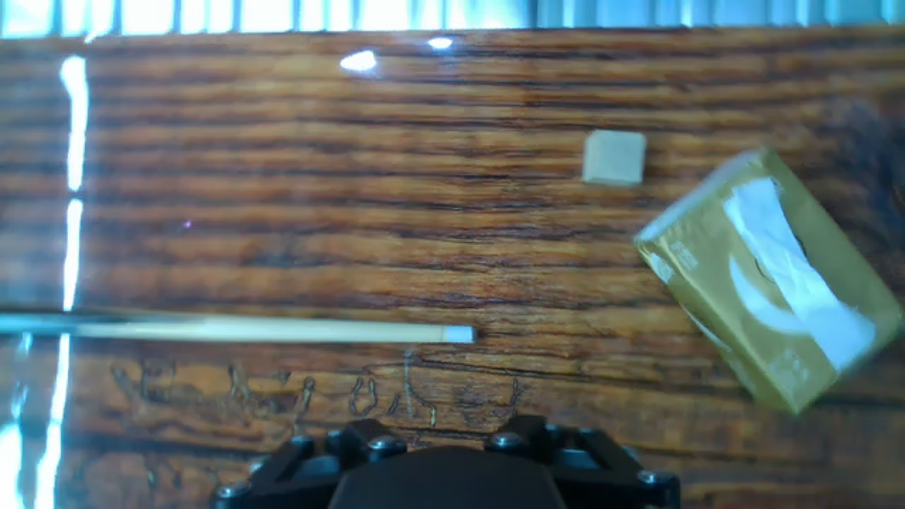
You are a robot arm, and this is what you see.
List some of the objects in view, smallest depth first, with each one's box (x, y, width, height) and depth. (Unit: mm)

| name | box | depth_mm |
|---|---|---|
| gold tissue pack | [635, 148, 267, 265] | 373 |
| beige cube | [583, 130, 63, 57] | 402 |
| wooden stick | [0, 311, 475, 33] | 423 |

